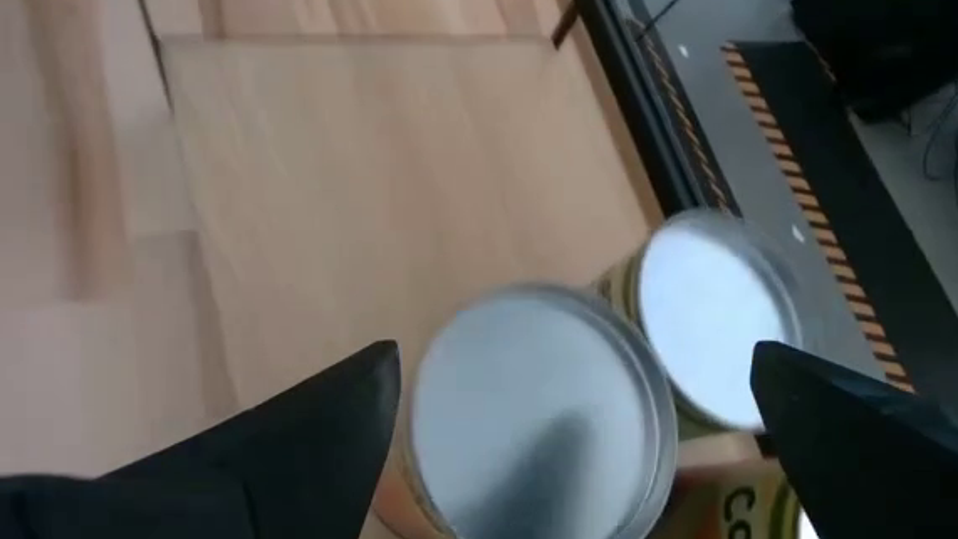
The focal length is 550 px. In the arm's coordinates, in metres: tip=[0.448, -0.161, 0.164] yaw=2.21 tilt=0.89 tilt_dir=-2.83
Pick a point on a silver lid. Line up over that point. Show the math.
Silver lid: pixel (542, 422)
Where the gripper would land: (537, 389)
Offset right in the picture ≈ 0.002 m
Offset up in the picture ≈ -0.008 m
Picture right, in the arm's axes = (cos(yaw), sin(yaw)) = (cos(2.21), sin(2.21)) = (-0.597, 0.803)
Picture up, in the arm's axes = (-sin(yaw), cos(yaw)) = (-0.803, -0.597)
Move = offset right × picture right + offset up × picture up = 0.002 × (-0.597, 0.803) + (-0.008) × (-0.803, -0.597) = (0.005, 0.006) m
Target = tip + move = (0.448, -0.161) + (0.005, 0.006) = (0.453, -0.155) m
Distance to move = √(0.005² + 0.006²) = 0.008 m
Lined up before moving (within 0.02 m)? 0.008 < 0.02, so yes
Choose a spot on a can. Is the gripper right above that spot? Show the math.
Can: pixel (702, 287)
Where the gripper would land: (537, 389)
Offset right in the picture ≈ 0.057 m
Offset up in the picture ≈ 0.038 m
Picture right, in the arm's axes = (cos(yaw), sin(yaw)) = (cos(2.21), sin(2.21)) = (-0.597, 0.803)
Picture up, in the arm's axes = (-sin(yaw), cos(yaw)) = (-0.803, -0.597)
Move = offset right × picture right + offset up × picture up = 0.057 × (-0.597, 0.803) + 0.038 × (-0.803, -0.597) = (-0.065, 0.023) m
Target = tip + move = (0.448, -0.161) + (-0.065, 0.023) = (0.383, -0.138) m
Distance to move = √((-0.065)² + 0.023²) = 0.069 m
Lined up (within 0.02 m)? 0.069 ≥ 0.02, so no
